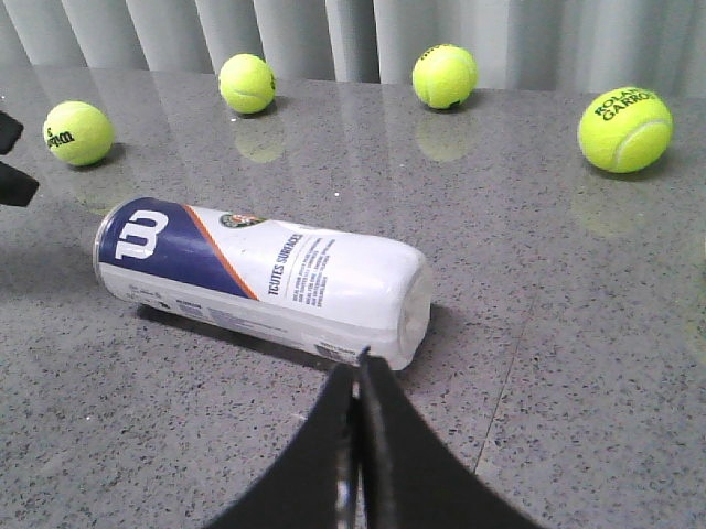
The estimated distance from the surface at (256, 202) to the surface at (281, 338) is eight inches.
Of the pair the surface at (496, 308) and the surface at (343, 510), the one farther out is the surface at (496, 308).
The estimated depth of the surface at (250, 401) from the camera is twelve inches.
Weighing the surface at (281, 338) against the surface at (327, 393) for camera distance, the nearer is the surface at (327, 393).
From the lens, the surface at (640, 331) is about twelve inches away.
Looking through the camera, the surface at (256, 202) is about nineteen inches away.
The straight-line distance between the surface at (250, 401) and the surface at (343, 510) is ten inches.
